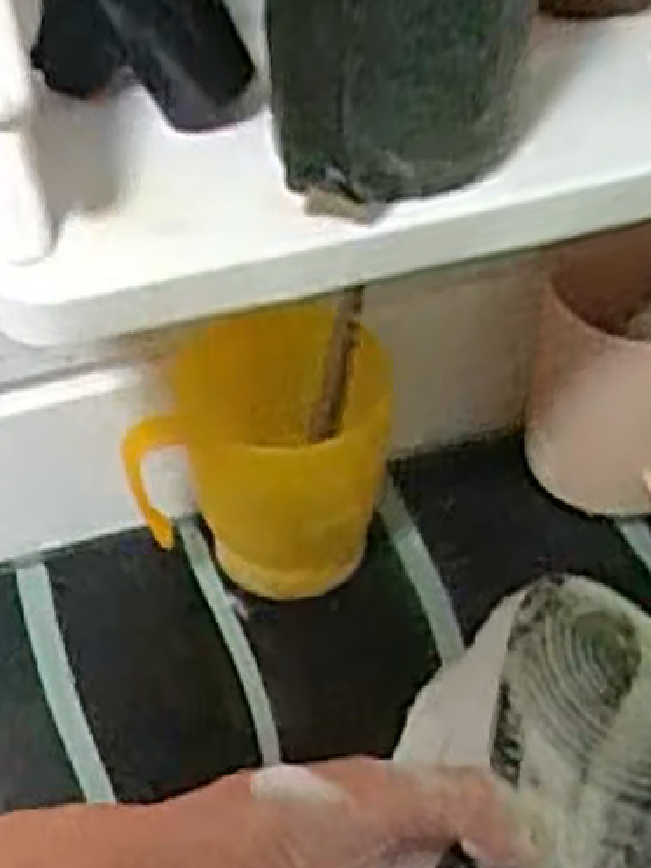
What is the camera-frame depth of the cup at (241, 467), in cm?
56.1
